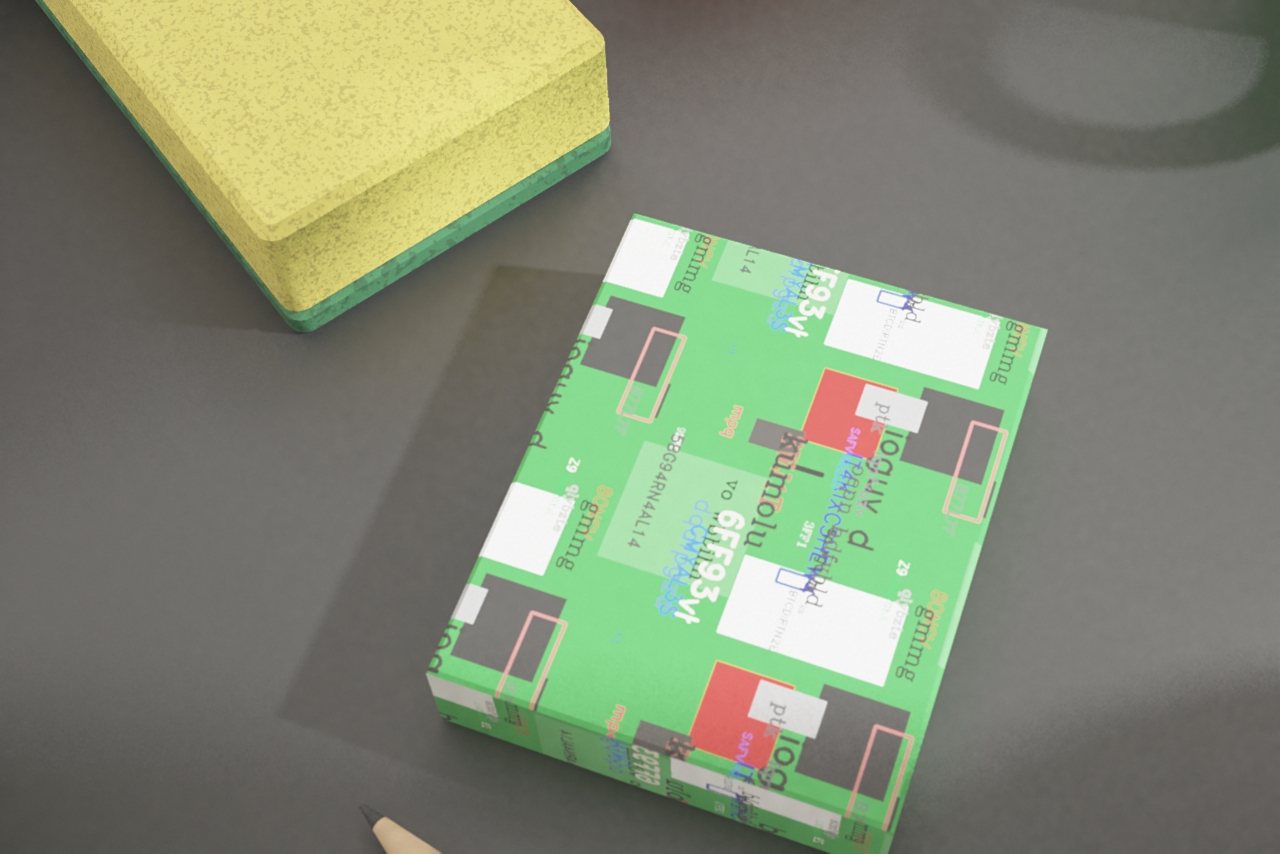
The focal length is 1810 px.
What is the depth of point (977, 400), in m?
0.300
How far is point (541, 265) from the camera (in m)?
0.341
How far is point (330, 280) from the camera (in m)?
0.326
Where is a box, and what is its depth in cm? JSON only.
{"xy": [743, 536], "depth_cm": 28.8}
